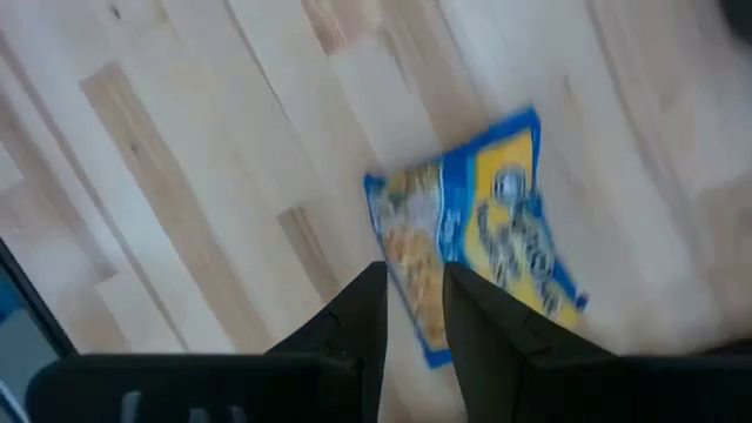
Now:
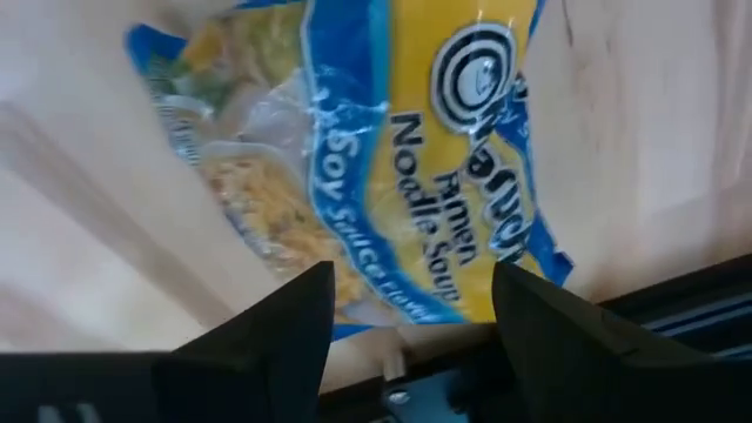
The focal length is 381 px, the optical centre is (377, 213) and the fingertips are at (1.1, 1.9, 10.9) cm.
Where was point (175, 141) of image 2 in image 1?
[374, 221]
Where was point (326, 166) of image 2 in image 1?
[445, 226]
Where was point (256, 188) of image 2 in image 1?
[411, 244]
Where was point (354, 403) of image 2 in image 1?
out of view
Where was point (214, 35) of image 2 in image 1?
[401, 178]
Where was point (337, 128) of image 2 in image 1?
[451, 209]
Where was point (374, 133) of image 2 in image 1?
[467, 210]
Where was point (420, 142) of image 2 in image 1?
[488, 213]
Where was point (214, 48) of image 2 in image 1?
[400, 182]
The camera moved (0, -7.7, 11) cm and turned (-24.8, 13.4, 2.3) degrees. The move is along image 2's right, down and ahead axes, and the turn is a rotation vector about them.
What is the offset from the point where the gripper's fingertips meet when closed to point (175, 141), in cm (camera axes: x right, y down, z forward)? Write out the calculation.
In image 1: (374, 221)
Lens distortion: small
Corrected for the turn = (374, 221) rotated by (24.8, -13.4, -2.3) degrees = (274, 45)
Shift in x = 274 - 175 = 99 px
Pixels from centre = 274 - 377 = -103 px
Depth = (focal length * move right - pixels from centre * move ahead) / shift = (381 * 0 - (-103) * 11) / 99 = (0 - (-1133)) / 99 = 1133 / 99 = 11.4 cm
Right of the camera = (x - centre x) * depth / focal length = (175 - 377) * 11.4 / 381 = -6.0 cm
Down from the camera = (y - centre y) * depth / focal length = (141 - 213) * 11.4 / 381 = -2.2 cm
Offset = (right, down, depth) - fingertips = (-6.0, -2.2, 11.4) - (1.1, 1.9, 10.9) = (-7.1, -4.1, 0.5) cm
Between the fingers? no
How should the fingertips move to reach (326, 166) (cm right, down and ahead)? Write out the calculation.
In image 1: (445, 226)
Lens distortion: small
Corrected for the turn = (445, 226) rotated by (24.8, -13.4, -2.3) degrees = (353, 52)
Shift in y = 52 - 166 = -114 px
Pixels from centre = 52 - 213 = -161 px
Depth = (focal length * move down - pixels from centre * move ahead) / shift = (381 * (-7.7) - (-161) * 11) / (-114) = (-2933.7 - (-1771)) / (-114) = -1162.7 / (-114) = 10.2 cm
Right of the camera = (x - centre x) * depth / focal length = (326 - 377) * 10.2 / 381 = -1.4 cm
Down from the camera = (y - centre y) * depth / focal length = (166 - 213) * 10.2 / 381 = -1.3 cm
Offset = (right, down, depth) - fingertips = (-1.4, -1.3, 10.2) - (1.1, 1.9, 10.9) = (-2.5, -3.2, -0.7) cm
Between the fingers? no
